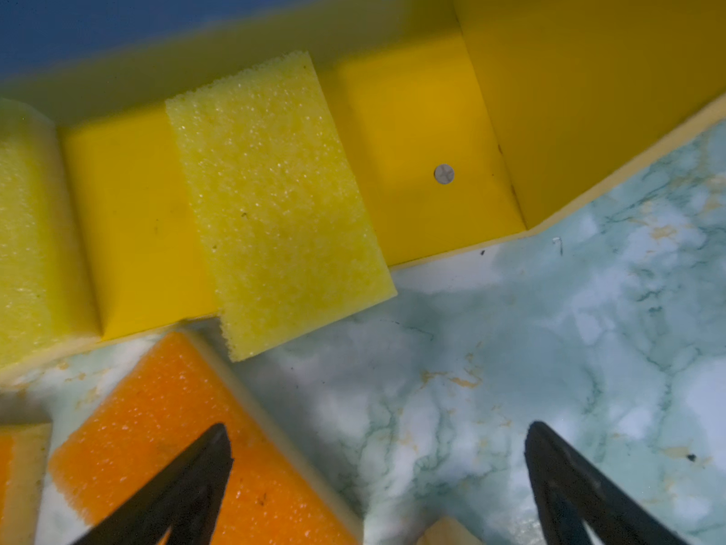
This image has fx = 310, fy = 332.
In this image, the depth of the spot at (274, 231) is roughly 0.13 m.
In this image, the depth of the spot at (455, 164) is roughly 0.15 m.
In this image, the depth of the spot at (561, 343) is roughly 0.15 m.
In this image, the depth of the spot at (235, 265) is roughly 0.13 m.
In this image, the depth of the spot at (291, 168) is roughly 0.13 m.
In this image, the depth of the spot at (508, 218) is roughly 0.15 m.
